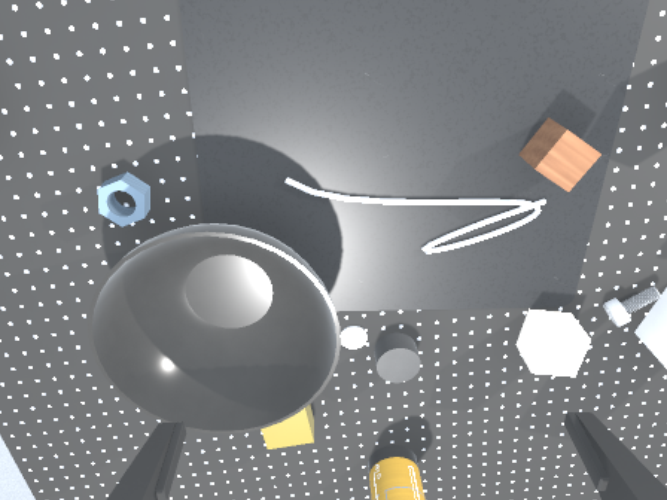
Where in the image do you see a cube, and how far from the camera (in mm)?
[559,155], 369 mm

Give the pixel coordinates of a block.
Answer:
[553, 343]

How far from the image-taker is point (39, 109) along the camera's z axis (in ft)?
1.230

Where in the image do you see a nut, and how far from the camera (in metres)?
(119, 210), 0.403 metres

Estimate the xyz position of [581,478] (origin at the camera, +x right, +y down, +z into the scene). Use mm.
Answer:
(264, 243, 574)

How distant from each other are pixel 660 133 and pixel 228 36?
319 millimetres

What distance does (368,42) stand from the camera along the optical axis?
36.2cm

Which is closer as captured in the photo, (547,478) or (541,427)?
(541,427)

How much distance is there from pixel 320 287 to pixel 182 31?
0.627 feet

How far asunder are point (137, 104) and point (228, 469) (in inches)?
14.36

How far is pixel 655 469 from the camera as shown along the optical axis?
572 mm

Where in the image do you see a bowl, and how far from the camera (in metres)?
[215, 329], 0.459 metres

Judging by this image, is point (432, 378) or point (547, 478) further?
point (547, 478)

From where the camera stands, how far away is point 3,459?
1.490 metres

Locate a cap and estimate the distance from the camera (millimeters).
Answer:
[396, 357], 460 millimeters

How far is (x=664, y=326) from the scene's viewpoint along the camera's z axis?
0.454 m

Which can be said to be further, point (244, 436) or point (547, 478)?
point (547, 478)

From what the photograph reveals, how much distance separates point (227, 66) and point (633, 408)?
48.9 centimetres

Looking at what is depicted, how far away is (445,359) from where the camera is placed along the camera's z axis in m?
0.491

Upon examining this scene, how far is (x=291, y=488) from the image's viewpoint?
56.3 centimetres

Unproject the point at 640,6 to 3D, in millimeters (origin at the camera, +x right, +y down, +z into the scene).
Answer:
(204, -161, 358)

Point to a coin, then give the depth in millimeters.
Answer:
(353, 337), 473 millimeters

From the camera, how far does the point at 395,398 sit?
51.0 centimetres
